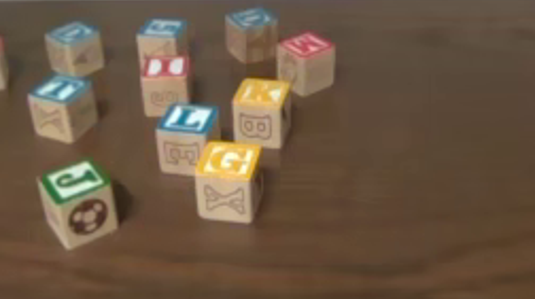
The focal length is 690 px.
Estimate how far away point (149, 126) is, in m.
0.445
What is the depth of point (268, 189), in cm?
38.6
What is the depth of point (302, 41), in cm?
46.9
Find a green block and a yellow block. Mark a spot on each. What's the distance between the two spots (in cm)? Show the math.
Green block: pixel (68, 183), depth: about 34.8 cm
Yellow block: pixel (230, 157), depth: about 35.8 cm
Difference in the image plane: about 8.2 cm
Depth difference = 35.8 - 34.8 = 1.0 cm
Total distance = sqrt(difference in the image plane^2 + depth difference^2) = sqrt(8.2^2 + 1.0^2) = 8.3 cm
